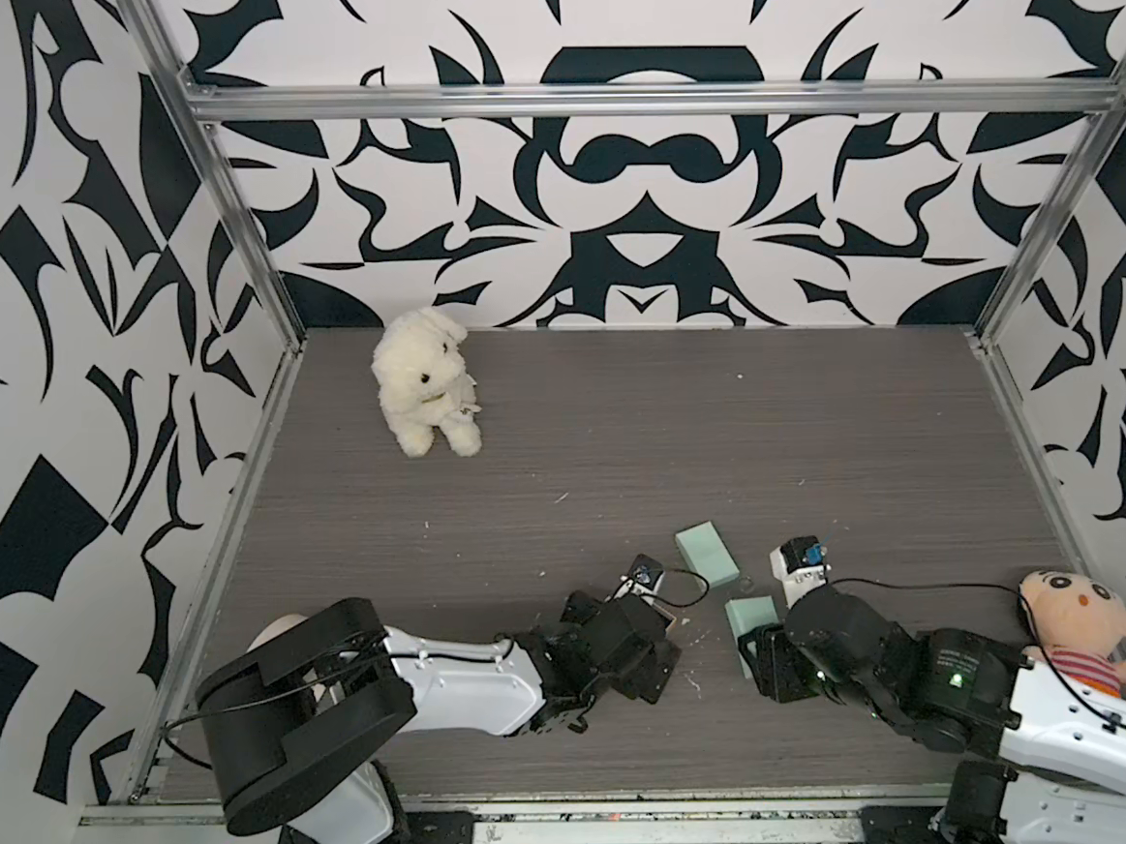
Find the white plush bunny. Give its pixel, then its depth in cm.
(427, 387), 95.1 cm
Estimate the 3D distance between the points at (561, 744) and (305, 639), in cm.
43.9
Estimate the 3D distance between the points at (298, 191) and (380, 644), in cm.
78.7
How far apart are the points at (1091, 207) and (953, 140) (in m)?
0.22
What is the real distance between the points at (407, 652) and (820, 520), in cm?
66.4
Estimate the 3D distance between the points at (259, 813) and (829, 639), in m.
0.41
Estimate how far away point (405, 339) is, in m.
0.94
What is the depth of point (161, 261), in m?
0.92
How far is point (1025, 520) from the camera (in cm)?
101.8
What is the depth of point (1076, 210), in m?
1.05
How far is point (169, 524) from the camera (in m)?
0.94
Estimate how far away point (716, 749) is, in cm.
82.6
